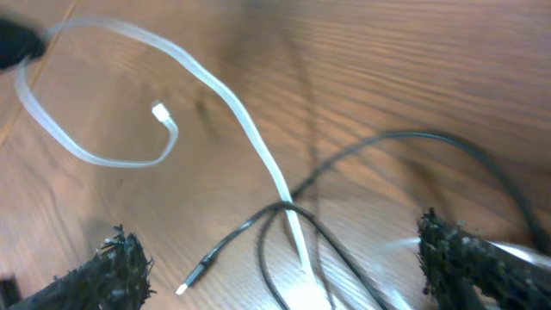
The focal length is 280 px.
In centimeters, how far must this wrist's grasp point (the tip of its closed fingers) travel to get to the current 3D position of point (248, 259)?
16.6

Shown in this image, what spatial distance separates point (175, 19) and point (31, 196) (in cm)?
42.0

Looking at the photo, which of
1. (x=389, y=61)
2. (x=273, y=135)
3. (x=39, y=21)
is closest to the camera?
(x=389, y=61)

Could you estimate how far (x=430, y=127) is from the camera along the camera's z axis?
202mm

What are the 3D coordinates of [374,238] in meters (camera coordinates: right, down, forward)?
(0.074, 0.062, 0.201)

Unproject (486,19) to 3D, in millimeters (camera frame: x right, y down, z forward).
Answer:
(156, -98, 202)

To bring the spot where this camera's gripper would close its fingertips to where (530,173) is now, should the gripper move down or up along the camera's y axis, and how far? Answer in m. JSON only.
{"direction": "up", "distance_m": 0.023}

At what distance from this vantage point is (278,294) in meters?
0.226

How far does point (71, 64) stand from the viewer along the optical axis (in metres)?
0.583

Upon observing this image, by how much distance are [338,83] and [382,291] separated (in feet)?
0.556

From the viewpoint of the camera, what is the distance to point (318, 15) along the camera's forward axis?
28.2 cm

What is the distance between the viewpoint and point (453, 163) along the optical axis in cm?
18.9

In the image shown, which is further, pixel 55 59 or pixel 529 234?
pixel 55 59

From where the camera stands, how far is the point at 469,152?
186 millimetres

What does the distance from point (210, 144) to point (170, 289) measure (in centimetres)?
15.6

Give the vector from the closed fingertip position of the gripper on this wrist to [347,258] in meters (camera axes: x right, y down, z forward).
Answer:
(0.056, 0.043, 0.112)

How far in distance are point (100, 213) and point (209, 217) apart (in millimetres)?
203

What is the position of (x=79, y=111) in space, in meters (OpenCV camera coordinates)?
(-0.350, -0.076, 0.501)

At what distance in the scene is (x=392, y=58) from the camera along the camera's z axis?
9.11 inches

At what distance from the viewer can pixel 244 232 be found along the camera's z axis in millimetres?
258

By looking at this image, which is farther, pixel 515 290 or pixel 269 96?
pixel 269 96

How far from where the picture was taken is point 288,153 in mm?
257

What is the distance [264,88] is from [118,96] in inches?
11.12

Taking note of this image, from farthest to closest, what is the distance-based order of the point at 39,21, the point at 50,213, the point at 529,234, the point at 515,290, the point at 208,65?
1. the point at 39,21
2. the point at 50,213
3. the point at 208,65
4. the point at 529,234
5. the point at 515,290

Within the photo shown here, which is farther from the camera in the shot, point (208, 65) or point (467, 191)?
point (208, 65)

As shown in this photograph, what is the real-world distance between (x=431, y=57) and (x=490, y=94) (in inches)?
1.96

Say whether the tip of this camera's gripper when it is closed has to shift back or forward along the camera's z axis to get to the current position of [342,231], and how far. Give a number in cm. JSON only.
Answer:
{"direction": "forward", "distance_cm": 12.0}
